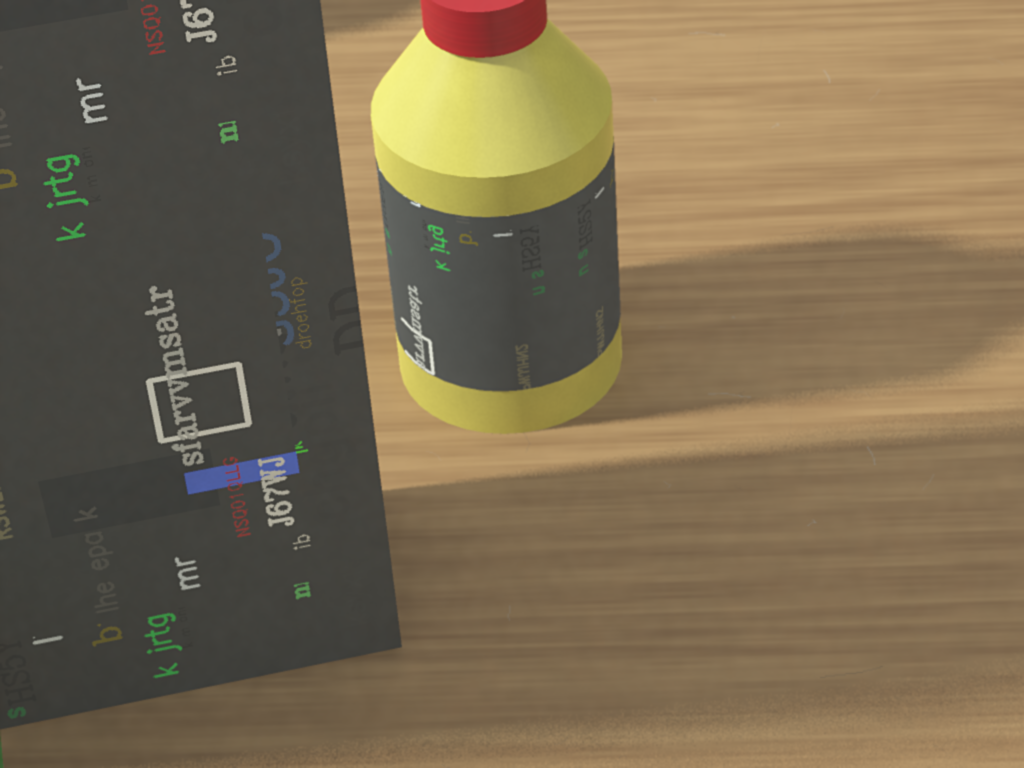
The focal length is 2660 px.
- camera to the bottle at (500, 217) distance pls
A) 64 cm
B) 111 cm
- A)
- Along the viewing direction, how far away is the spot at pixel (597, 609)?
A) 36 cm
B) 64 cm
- B)
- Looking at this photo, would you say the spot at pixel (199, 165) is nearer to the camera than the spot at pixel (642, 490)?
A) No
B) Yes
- B)
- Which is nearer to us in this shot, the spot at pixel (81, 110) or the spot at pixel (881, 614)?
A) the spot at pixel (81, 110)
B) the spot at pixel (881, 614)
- A)
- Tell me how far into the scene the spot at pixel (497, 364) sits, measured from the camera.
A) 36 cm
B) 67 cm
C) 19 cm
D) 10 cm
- B)
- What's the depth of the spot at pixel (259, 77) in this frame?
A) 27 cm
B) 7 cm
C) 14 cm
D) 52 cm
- D)
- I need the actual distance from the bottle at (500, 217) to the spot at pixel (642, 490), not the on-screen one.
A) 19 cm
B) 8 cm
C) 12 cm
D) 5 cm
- B)
